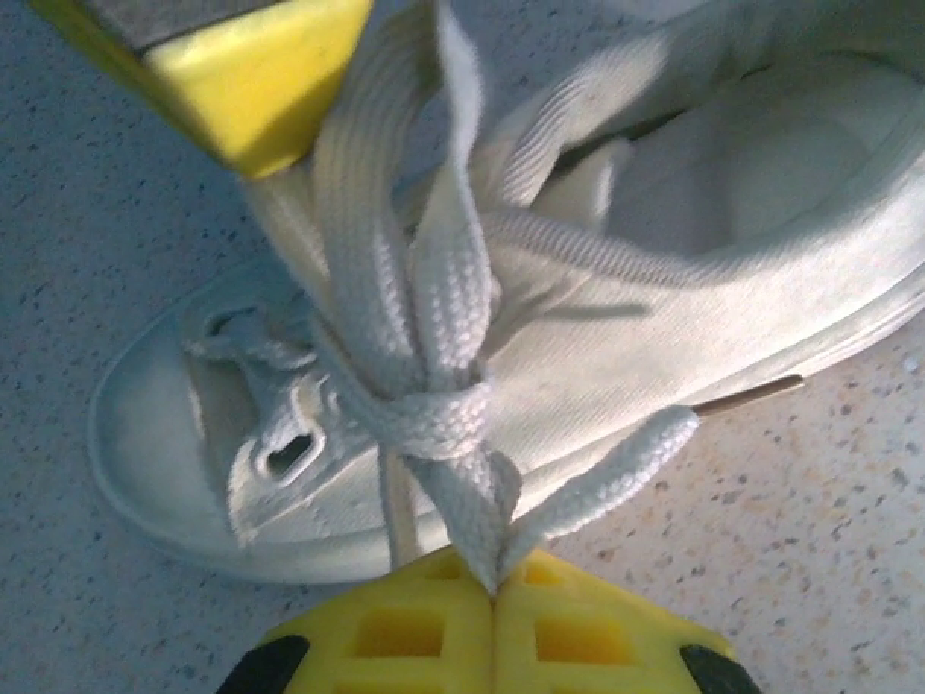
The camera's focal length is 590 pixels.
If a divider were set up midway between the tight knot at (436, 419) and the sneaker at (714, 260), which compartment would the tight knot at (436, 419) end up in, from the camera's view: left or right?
Left.
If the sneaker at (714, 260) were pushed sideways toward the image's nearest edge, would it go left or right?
Right.
